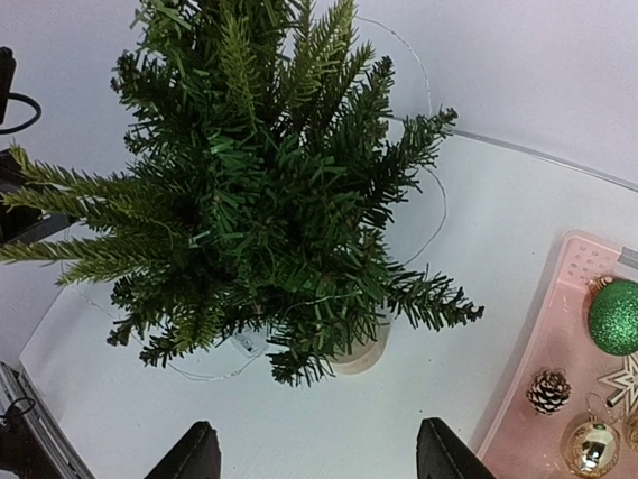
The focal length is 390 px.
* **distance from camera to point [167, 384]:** 17.7 in.
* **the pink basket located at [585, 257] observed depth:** 13.2 in.
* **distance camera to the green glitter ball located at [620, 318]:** 11.2 in.
